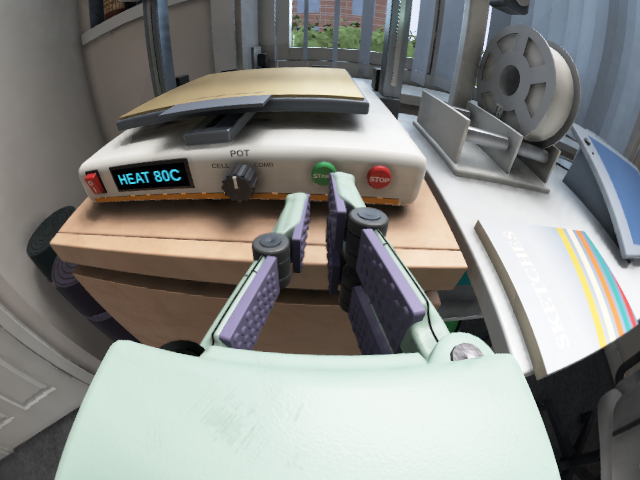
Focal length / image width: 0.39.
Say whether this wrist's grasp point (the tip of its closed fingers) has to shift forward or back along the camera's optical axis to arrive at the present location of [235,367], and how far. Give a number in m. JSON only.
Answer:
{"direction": "back", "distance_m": 0.094}

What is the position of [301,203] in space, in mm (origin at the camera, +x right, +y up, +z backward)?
(-9, 18, -126)

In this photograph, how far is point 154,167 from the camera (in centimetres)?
16.8

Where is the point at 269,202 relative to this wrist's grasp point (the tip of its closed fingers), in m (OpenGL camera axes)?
(-0.042, 0.023, -0.079)

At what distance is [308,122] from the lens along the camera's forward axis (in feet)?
0.669

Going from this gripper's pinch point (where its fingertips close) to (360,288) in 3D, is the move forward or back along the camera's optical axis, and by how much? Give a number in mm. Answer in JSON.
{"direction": "back", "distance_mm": 35}

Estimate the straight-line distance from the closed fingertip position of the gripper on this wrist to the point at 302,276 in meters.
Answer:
0.055

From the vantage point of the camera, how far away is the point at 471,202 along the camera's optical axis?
24.3cm

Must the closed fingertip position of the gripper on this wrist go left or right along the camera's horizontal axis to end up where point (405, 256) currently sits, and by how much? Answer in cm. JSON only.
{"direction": "right", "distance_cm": 6.1}

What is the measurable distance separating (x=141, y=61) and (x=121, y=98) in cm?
14.3

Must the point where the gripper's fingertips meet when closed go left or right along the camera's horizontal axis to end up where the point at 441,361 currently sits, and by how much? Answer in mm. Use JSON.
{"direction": "right", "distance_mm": 24}

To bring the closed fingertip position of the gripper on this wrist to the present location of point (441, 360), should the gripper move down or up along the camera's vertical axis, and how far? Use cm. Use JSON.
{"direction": "down", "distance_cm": 3.2}

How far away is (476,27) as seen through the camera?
27.0cm

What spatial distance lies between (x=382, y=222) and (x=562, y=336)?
17.5cm

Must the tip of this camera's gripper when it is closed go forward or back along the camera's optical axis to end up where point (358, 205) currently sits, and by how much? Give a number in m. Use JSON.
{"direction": "back", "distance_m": 0.032}

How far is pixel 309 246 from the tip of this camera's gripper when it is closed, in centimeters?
4.6

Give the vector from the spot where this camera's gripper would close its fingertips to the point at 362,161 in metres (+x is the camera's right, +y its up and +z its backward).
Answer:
(0.031, 0.046, -0.040)

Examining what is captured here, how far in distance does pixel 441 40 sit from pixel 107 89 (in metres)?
0.996

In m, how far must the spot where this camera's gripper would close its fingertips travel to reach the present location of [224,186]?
0.079

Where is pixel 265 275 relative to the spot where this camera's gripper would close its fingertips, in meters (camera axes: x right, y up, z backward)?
(-0.017, -0.021, 0.050)
